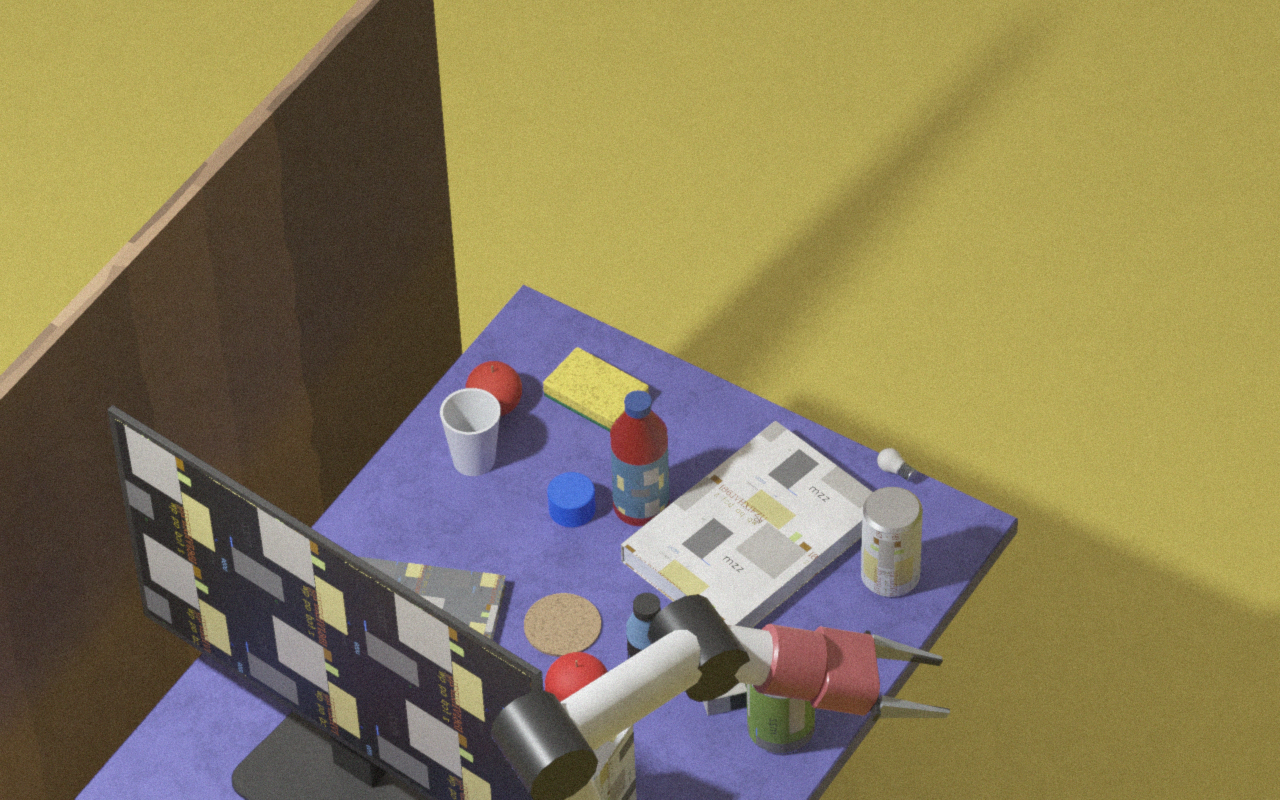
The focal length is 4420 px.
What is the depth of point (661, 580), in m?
4.93
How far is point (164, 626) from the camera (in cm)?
482.1
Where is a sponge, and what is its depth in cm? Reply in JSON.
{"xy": [591, 388], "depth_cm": 510.4}
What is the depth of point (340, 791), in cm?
476.6
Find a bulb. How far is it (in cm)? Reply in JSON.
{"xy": [895, 464], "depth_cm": 502.6}
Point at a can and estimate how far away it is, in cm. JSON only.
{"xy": [891, 541], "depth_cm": 484.9}
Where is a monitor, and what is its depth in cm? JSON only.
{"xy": [316, 641], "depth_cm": 460.1}
